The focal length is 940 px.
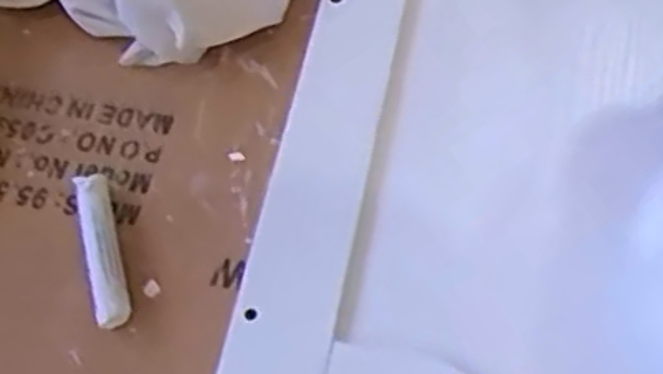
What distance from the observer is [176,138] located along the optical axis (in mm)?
425

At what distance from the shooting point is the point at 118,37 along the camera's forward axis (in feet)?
1.46

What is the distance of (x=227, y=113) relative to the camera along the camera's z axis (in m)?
0.43

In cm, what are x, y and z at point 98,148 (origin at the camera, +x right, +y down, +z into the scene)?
(-10.2, -1.7, 42.2)

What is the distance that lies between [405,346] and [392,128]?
4.05 inches

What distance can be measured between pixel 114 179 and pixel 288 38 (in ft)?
0.34

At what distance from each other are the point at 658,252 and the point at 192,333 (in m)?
0.18

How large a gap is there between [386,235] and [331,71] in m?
0.08

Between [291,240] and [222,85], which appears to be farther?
[222,85]

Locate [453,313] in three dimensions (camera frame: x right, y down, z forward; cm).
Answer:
(4.7, 4.9, 36.0)

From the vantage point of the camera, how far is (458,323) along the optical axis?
0.36m

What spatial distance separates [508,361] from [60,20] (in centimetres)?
26.3

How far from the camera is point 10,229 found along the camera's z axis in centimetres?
40.3

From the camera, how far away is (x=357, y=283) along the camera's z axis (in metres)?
0.37

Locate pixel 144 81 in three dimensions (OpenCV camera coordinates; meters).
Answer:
(-0.085, -0.048, 0.439)

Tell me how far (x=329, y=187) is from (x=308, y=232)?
2.2cm

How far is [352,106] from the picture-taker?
408mm

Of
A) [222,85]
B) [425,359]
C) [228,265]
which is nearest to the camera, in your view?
[425,359]

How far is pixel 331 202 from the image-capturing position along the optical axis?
385 mm

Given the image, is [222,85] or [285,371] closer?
[285,371]

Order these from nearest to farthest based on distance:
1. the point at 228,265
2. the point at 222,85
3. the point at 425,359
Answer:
the point at 425,359, the point at 228,265, the point at 222,85

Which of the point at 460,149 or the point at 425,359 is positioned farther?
the point at 460,149

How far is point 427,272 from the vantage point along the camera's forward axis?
14.69 inches
